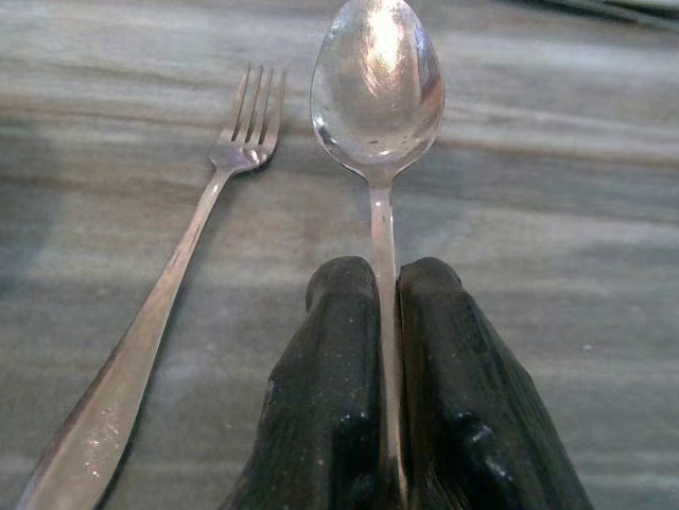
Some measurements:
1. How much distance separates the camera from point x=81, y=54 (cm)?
19.4
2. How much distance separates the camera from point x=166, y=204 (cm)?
13.5
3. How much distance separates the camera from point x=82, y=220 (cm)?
12.7
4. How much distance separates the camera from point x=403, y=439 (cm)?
7.3
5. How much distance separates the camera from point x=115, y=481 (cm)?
8.4
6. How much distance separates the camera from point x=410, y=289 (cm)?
8.9
